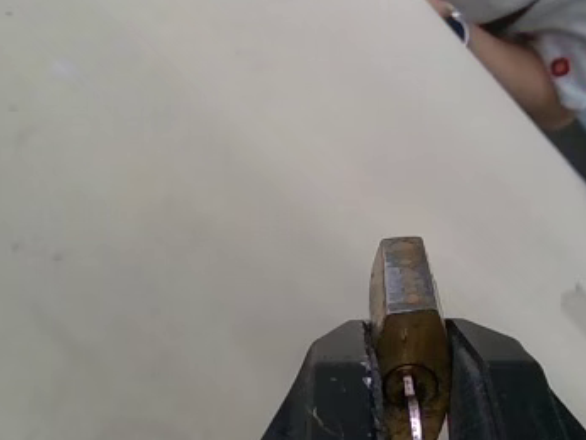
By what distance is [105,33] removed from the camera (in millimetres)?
218

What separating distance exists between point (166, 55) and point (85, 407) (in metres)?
0.136

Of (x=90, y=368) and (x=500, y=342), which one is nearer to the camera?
(x=500, y=342)

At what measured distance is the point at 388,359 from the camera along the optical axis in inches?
3.70

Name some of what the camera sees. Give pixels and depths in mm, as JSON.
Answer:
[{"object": "thin silver key", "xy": [415, 430], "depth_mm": 90}, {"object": "brass padlock", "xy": [407, 280], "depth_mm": 103}]

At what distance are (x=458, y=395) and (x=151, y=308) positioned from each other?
3.84 inches

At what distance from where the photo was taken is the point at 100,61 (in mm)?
208

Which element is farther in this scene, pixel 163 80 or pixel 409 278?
pixel 163 80

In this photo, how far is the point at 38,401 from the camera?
0.130 m

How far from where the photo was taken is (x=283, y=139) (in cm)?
25.4

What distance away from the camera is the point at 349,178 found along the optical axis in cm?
27.2

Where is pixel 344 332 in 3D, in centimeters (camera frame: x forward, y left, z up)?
(9.4, -0.7, -1.6)

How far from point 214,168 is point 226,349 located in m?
0.066

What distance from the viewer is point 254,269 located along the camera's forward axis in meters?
0.197

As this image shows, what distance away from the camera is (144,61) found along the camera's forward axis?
224 millimetres

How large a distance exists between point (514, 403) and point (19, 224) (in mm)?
121

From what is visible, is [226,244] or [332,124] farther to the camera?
[332,124]

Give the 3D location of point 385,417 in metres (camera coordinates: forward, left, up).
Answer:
(0.094, -0.013, -0.029)
